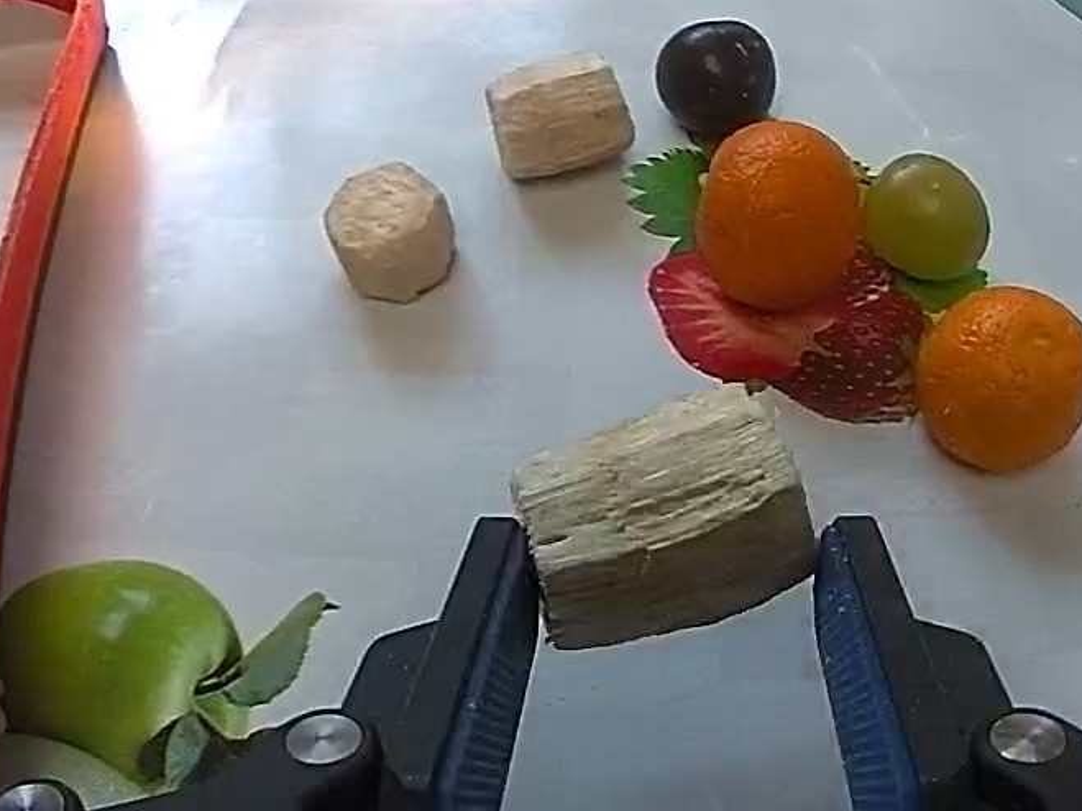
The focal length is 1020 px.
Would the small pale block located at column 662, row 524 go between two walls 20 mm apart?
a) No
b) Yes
a

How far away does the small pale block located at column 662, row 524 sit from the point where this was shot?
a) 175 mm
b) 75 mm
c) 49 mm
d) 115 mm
d

